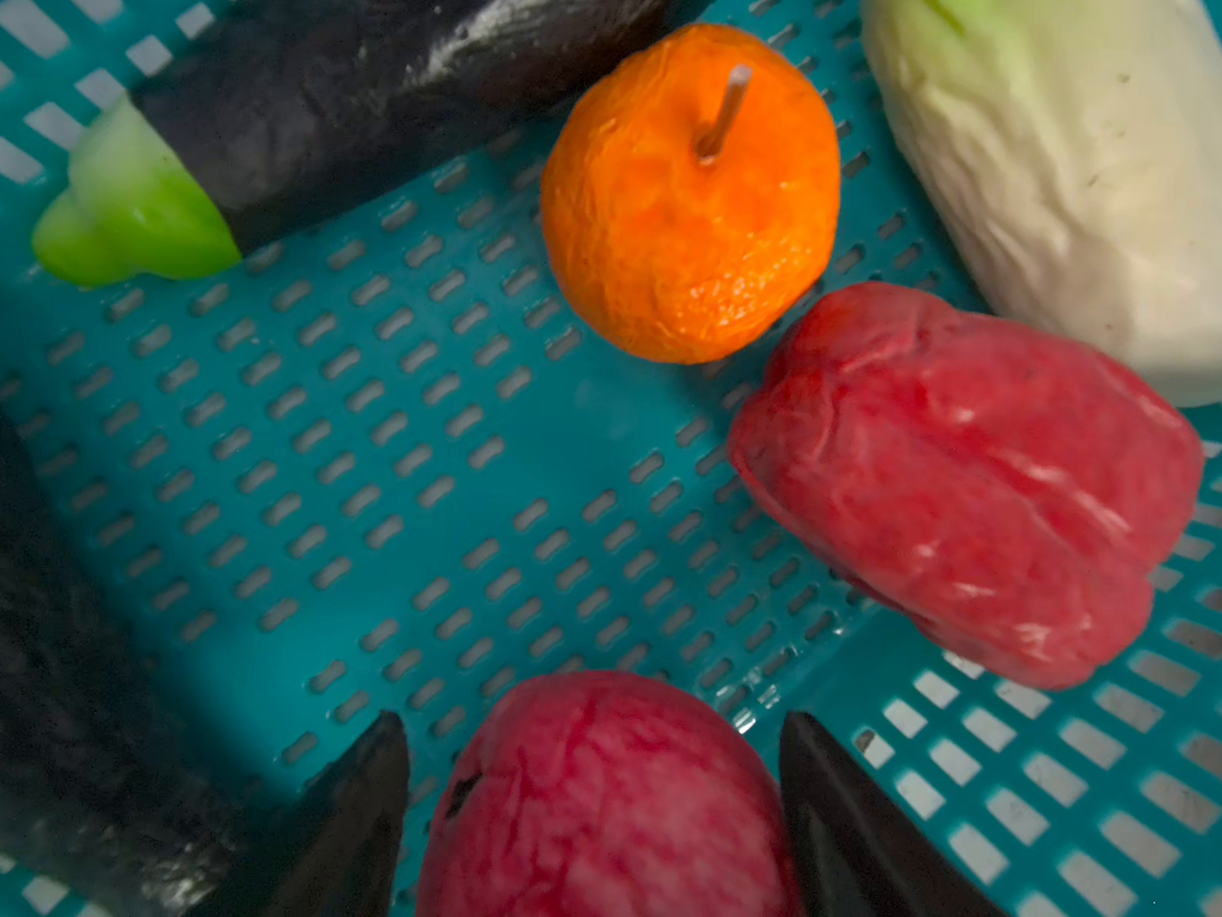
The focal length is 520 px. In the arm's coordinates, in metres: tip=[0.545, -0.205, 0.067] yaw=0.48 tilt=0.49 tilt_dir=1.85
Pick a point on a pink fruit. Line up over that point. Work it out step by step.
Pink fruit: pixel (610, 804)
Spot straight below the gripper: (596, 749)
Gap right in the picture ≈ 0.000 m
Gap up in the picture ≈ 0.006 m (as if seen from straight overhead; perspective puts the point's pixel below the landing spot)
Picture right, in the arm's axes = (cos(yaw), sin(yaw)) = (cos(0.48), sin(0.48)) = (0.887, 0.462)
Picture up, in the arm's axes = (-sin(yaw), cos(yaw)) = (-0.462, 0.887)
Move = gap right × picture right + gap up × picture up = 0.000 × (0.887, 0.462) + 0.006 × (-0.462, 0.887) = (-0.003, 0.005) m
New position = tip + move = (0.545, -0.205) + (-0.003, 0.005) = (0.542, -0.200) m
Length of the move = √((-0.003)² + 0.005²) = 0.006 m
Lined up already (within 0.02 m)? 0.006 < 0.02, so yes
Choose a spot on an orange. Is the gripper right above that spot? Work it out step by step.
Orange: pixel (686, 246)
Spot straight below the gripper: (596, 749)
Gap right in the picture ≈ 0.016 m
Gap up in the picture ≈ 0.085 m
Picture right, in the arm's axes = (cos(yaw), sin(yaw)) = (cos(0.48), sin(0.48)) = (0.887, 0.462)
Picture up, in the arm's axes = (-sin(yaw), cos(yaw)) = (-0.462, 0.887)
Move = gap right × picture right + gap up × picture up = 0.016 × (0.887, 0.462) + 0.085 × (-0.462, 0.887) = (-0.025, 0.083) m
New position = tip + move = (0.545, -0.205) + (-0.025, 0.083) = (0.520, -0.122) m
Length of the move = √((-0.025)² + 0.083²) = 0.087 m
Lined up (within 0.02 m)? 0.087 ≥ 0.02, so no
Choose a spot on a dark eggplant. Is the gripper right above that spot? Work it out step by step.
Dark eggplant: pixel (315, 100)
Spot straight below the gripper: (596, 749)
Gap right in the picture ≈ -0.051 m
Gap up in the picture ≈ 0.112 m
Picture right, in the arm's axes = (cos(yaw), sin(yaw)) = (cos(0.48), sin(0.48)) = (0.887, 0.462)
Picture up, in the arm's axes = (-sin(yaw), cos(yaw)) = (-0.462, 0.887)
Move = gap right × picture right + gap up × picture up = -0.051 × (0.887, 0.462) + 0.112 × (-0.462, 0.887) = (-0.097, 0.076) m
New position = tip + move = (0.545, -0.205) + (-0.097, 0.076) = (0.448, -0.129) m
Length of the move = √((-0.097)² + 0.076²) = 0.123 m
Lined up (within 0.02 m)? 0.123 ≥ 0.02, so no
